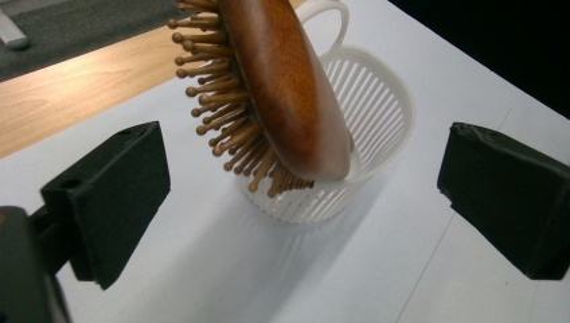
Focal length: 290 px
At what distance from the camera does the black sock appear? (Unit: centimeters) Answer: I can't spot any black sock.
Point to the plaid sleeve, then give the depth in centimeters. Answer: No plaid sleeve in view, so I can't say.
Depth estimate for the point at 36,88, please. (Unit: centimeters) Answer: 28.1 cm.
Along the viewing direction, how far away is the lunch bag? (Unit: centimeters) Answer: I don't see any lunch bag in this image.
